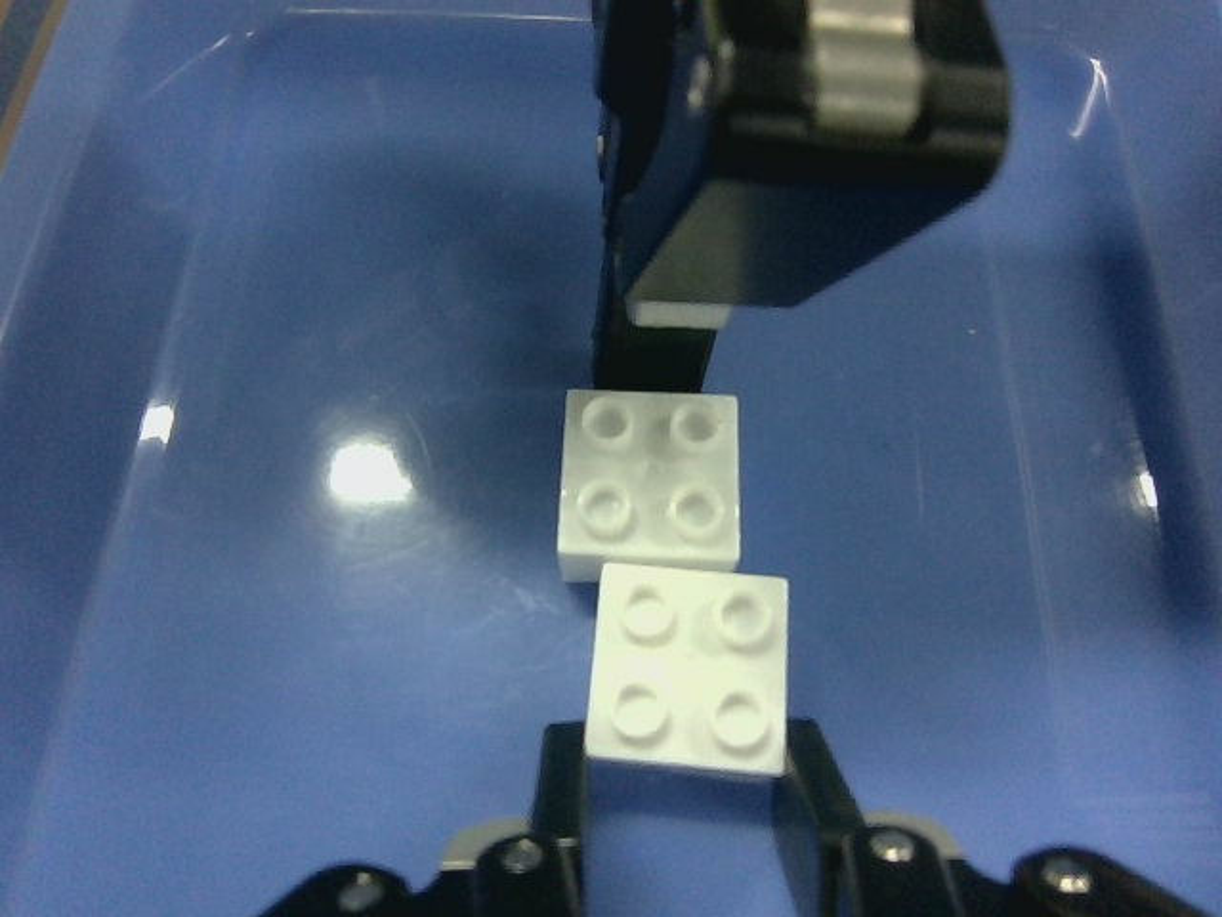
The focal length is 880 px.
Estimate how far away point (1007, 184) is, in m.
0.206
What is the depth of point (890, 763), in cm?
15.8
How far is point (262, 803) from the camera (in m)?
0.155
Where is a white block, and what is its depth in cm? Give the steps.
Pixel: (690, 640)
Opposite edges: (683, 766), (699, 572)
Span in pixels = sqrt((699 - 683)^2 + (766 - 572)^2) = 195 px
Actual span: about 3.1 cm
Depth = focal length * actual span / span in pixels = 880 * 3.1 / 195 = 14.0 cm
